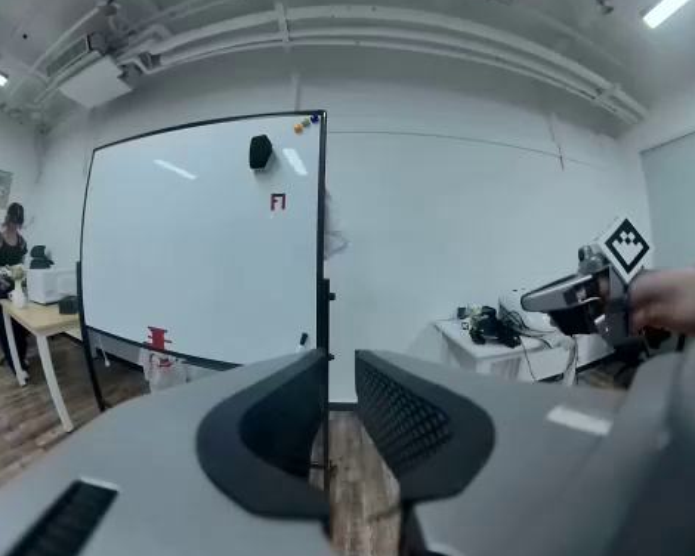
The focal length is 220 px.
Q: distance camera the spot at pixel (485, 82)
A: The estimated depth of the spot at pixel (485, 82) from the camera is 1.426 metres.
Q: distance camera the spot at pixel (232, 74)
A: The estimated depth of the spot at pixel (232, 74) from the camera is 1.370 metres.
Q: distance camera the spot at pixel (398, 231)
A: The estimated depth of the spot at pixel (398, 231) from the camera is 1.577 metres.
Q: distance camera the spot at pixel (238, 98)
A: The estimated depth of the spot at pixel (238, 98) from the camera is 1.411 metres.
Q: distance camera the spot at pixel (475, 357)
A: The estimated depth of the spot at pixel (475, 357) from the camera is 1.028 metres.
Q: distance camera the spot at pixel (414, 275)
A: The estimated depth of the spot at pixel (414, 275) from the camera is 1.616 metres.
